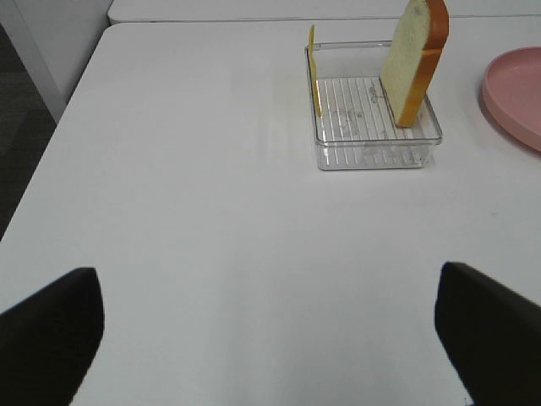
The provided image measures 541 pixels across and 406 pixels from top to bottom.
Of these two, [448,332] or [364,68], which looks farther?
[364,68]

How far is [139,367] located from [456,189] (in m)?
0.359

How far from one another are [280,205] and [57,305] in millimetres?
354

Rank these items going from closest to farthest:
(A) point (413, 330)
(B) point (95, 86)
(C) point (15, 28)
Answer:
1. (A) point (413, 330)
2. (C) point (15, 28)
3. (B) point (95, 86)

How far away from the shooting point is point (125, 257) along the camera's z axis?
40.7cm

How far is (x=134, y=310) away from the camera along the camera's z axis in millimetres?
372

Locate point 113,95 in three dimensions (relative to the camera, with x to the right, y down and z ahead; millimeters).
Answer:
(-211, -121, 570)

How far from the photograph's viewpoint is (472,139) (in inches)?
19.87

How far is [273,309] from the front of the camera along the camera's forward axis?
36.9 cm

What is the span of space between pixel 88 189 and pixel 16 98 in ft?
5.004

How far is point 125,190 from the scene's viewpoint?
46.1 cm

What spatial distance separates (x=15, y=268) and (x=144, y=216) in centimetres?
12.5

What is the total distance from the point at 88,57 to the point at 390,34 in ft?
1.538

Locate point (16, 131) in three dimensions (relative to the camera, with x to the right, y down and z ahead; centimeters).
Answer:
(-94.4, -19.8, 157.5)

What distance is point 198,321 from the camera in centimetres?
36.4

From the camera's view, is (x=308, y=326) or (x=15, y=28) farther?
(x=15, y=28)

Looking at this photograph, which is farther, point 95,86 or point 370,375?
point 95,86

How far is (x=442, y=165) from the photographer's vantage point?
0.479m

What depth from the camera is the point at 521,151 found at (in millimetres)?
491

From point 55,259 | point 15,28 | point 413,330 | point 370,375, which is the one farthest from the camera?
point 15,28

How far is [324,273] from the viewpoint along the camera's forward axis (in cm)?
39.2

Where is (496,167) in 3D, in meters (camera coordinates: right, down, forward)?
(0.257, -0.019, 0.476)

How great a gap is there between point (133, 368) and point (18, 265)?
162 millimetres
